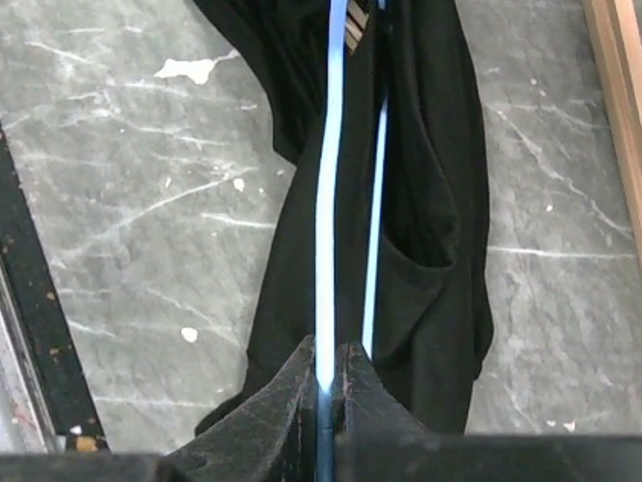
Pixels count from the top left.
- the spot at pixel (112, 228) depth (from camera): 0.41 m
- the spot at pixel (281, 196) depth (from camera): 0.42 m
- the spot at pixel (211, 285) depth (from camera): 0.41 m
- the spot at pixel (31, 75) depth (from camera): 0.40 m
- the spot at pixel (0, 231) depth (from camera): 0.41 m
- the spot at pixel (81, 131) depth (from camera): 0.41 m
